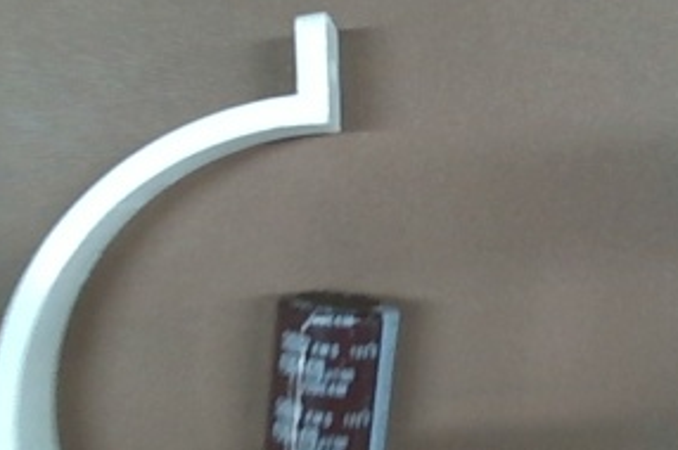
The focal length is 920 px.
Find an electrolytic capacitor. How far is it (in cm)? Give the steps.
Pixel: (330, 399)
Edge pixels: (268, 392), (389, 404)
Apparent span = √((389 − 268)² + (404 − 392)²) = 122 px
Real span ≈ 2.9 cm
Distance from the camera = focal length × real span / apparent span = 920 × 2.9 / 122 = 21.9 cm
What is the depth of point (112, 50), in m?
0.229
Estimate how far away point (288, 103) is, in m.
0.207
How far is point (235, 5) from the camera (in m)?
0.228
